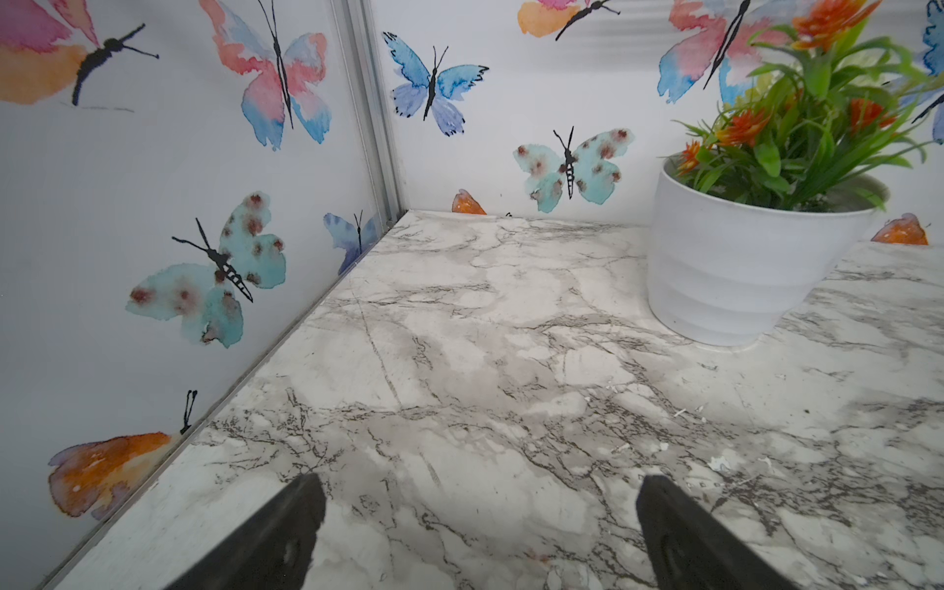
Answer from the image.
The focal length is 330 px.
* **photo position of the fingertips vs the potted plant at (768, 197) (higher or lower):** Lower
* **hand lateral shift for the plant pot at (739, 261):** 17 centimetres to the right
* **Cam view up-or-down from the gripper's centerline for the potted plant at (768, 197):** Up
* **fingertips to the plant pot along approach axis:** 14 centimetres
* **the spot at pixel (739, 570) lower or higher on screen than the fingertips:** Lower
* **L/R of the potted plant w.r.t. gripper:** Right
